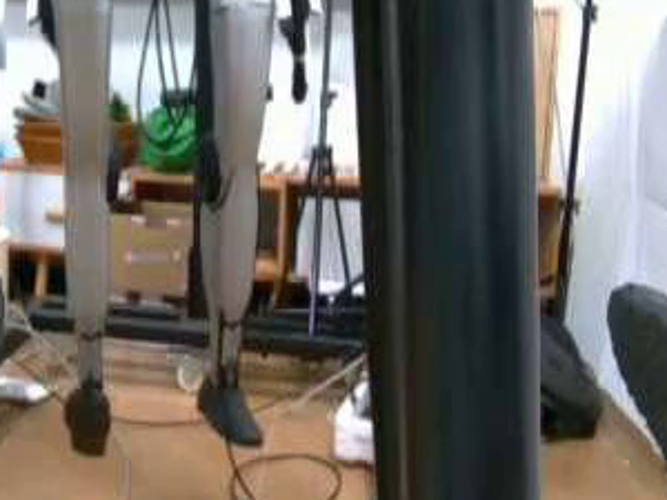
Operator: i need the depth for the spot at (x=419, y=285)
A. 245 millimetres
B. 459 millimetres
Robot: A
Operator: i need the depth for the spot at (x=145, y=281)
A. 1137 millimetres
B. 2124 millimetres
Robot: B
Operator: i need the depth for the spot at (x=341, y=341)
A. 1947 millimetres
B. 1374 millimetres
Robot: A
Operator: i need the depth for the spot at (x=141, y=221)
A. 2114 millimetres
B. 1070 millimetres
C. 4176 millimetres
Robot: A
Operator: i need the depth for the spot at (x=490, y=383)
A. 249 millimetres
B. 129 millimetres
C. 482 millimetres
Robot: A
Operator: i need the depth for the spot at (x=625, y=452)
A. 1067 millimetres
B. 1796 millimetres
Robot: B
